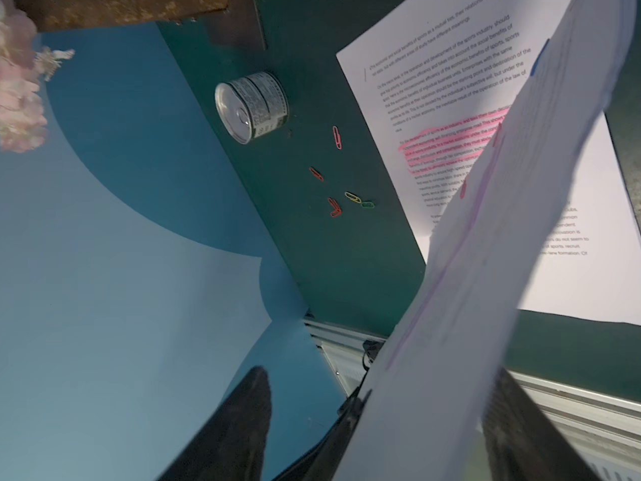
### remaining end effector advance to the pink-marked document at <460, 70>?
9.2 in.

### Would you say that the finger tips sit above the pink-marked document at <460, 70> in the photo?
No.

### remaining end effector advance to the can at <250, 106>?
14.1 in.

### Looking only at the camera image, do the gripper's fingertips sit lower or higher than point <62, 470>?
Higher.

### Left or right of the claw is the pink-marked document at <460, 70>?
Right.

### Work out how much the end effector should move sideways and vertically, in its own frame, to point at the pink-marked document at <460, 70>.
2.9 in right, then 1.9 in up.

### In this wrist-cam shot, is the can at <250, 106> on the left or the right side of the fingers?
Left.

